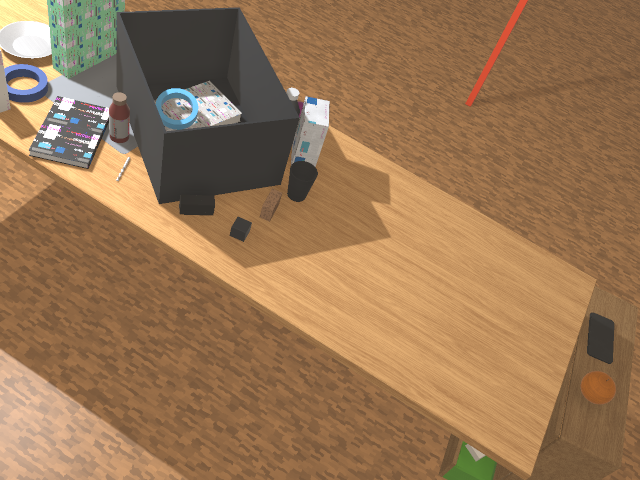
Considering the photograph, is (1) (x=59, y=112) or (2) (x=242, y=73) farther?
(2) (x=242, y=73)

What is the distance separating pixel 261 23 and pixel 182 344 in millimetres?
1901

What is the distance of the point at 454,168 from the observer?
3.09 meters

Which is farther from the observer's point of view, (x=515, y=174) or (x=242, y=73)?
(x=515, y=174)

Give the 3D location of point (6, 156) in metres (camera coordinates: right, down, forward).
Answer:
(-1.188, -0.316, 2.519)

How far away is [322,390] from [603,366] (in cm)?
89.3

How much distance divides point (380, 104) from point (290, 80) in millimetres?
453

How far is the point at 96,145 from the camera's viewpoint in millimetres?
1537

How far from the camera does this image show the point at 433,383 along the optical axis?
4.534 ft

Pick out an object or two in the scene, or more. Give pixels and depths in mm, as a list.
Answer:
- book [71,132]: 1541 mm

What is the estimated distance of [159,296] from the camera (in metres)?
2.31

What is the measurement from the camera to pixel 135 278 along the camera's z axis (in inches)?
91.68

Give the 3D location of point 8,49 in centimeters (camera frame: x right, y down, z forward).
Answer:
(-78.0, -47.7, 166.4)

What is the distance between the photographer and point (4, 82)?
1.50 metres

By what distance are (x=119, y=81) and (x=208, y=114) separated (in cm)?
23.2

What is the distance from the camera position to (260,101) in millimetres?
1627

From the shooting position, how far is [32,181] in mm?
2477

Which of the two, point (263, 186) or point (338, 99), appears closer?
point (263, 186)
